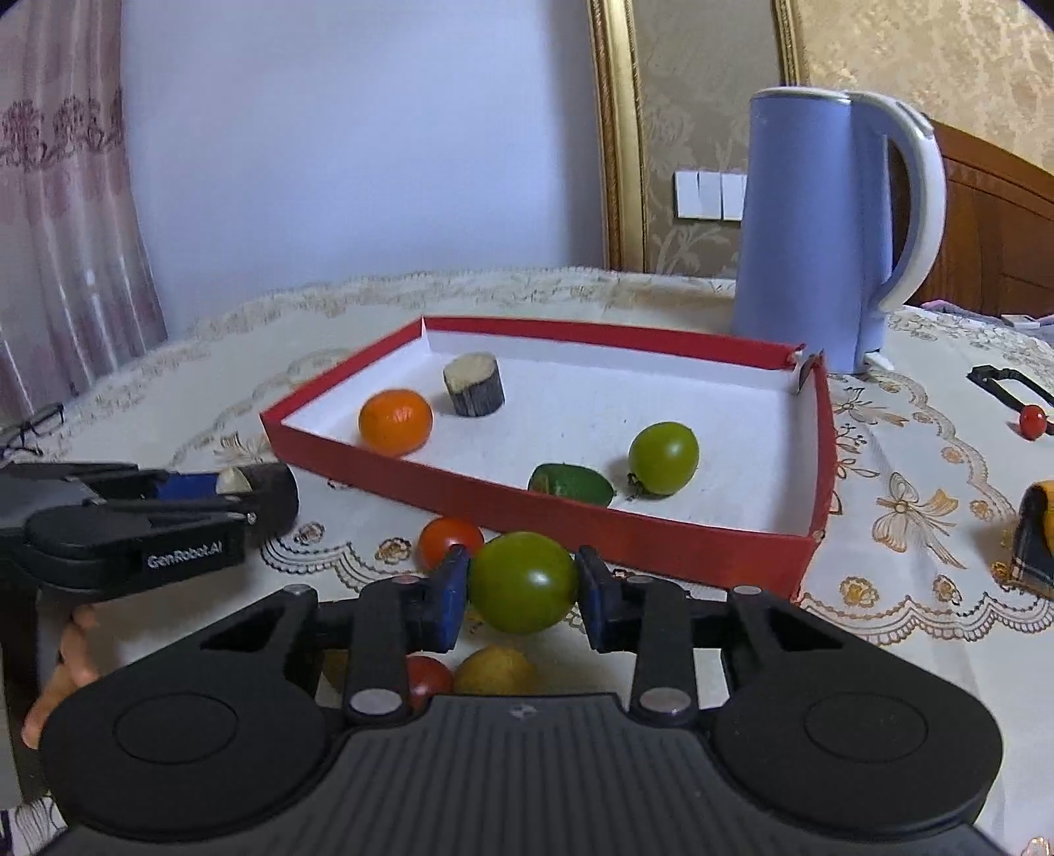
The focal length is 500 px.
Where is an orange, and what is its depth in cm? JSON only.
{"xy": [396, 417], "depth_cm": 27.7}
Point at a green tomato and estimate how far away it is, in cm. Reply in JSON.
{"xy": [521, 575], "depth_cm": 12.4}
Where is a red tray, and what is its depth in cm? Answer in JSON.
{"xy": [583, 388], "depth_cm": 34.0}
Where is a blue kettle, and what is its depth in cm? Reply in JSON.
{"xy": [817, 280], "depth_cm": 31.6}
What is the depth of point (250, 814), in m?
0.033
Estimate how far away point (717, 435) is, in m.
0.275
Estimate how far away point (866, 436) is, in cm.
25.9
